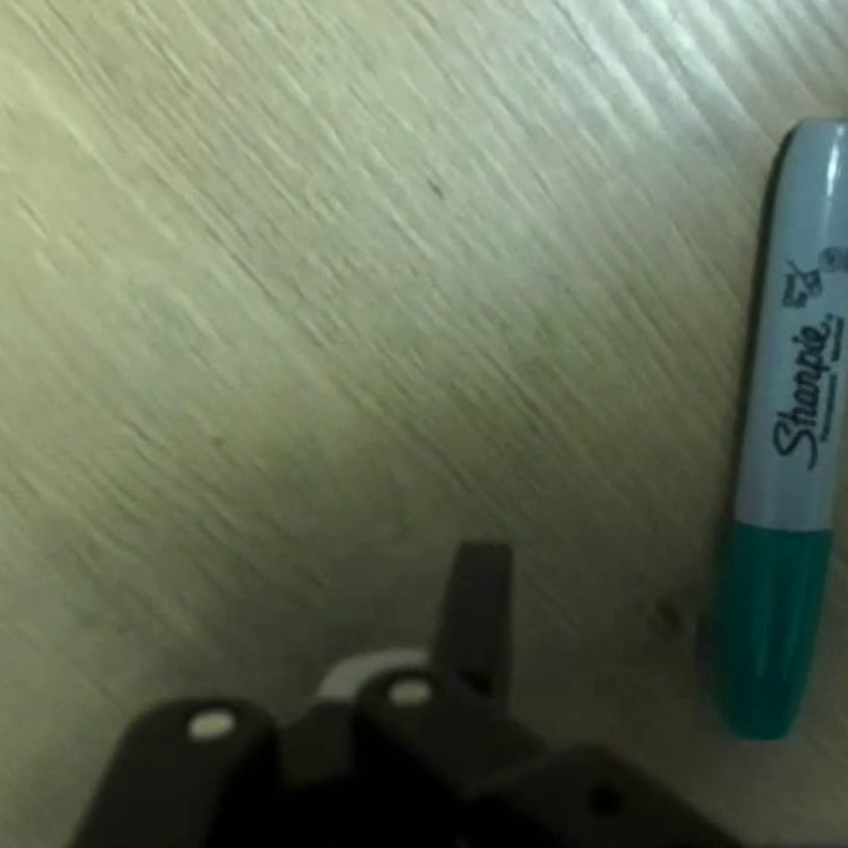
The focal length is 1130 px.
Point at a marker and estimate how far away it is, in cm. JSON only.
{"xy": [791, 427], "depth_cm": 23.7}
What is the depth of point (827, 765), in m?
0.269
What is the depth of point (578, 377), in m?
0.248
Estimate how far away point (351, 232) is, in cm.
24.0
